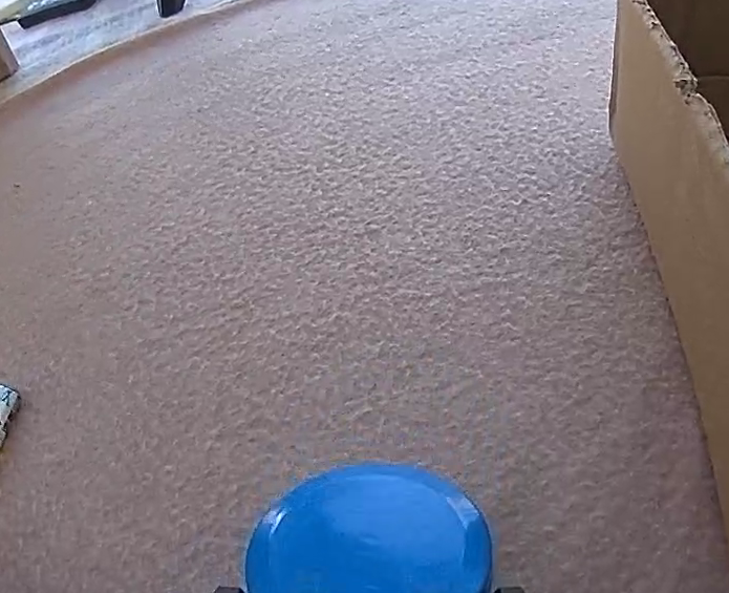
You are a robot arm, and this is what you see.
The mat at (312, 233) is less than 3 inches from camera, true? True or false?
Answer:
False
Measure how far the round blue tin at (368, 580) and the cardboard box at (678, 182) are from each other.
Answer:
Roughly 4.3 inches
Could you estimate how far the round blue tin at (368, 580) is from the camera?
Answer:
Roughly 4.2 inches
Is the cardboard box at (678, 182) out past 2 inches from the camera? True or false?
Answer:
True
